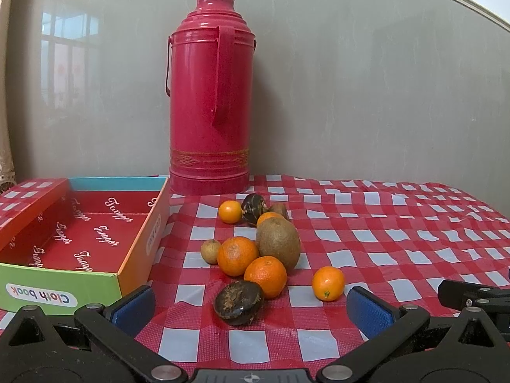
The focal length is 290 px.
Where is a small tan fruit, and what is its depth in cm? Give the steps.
Pixel: (209, 249)
Edge pixels: (207, 263), (212, 239)
Apparent size = sqrt((212 - 207)^2 + (263 - 239)^2) = 25 px
Real size ≈ 2.6 cm
Depth = focal length * real size / apparent size = 290 * 2.6 / 25 = 30.2 cm
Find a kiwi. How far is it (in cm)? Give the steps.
Pixel: (276, 235)
Edge pixels: (257, 229), (300, 251)
Apparent size = sqrt((300 - 257)^2 + (251 - 229)^2) = 48 px
Real size ≈ 4.8 cm
Depth = focal length * real size / apparent size = 290 * 4.8 / 48 = 29.0 cm
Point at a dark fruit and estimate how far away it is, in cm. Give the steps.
Pixel: (240, 300)
Edge pixels: (224, 321), (252, 281)
Apparent size = sqrt((252 - 224)^2 + (321 - 281)^2) = 49 px
Real size ≈ 4.0 cm
Depth = focal length * real size / apparent size = 290 * 4.0 / 49 = 23.7 cm
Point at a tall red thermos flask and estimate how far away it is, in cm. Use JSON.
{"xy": [214, 44], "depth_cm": 38.9}
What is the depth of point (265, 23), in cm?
51.3
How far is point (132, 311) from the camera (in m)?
0.107
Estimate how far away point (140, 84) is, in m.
0.551
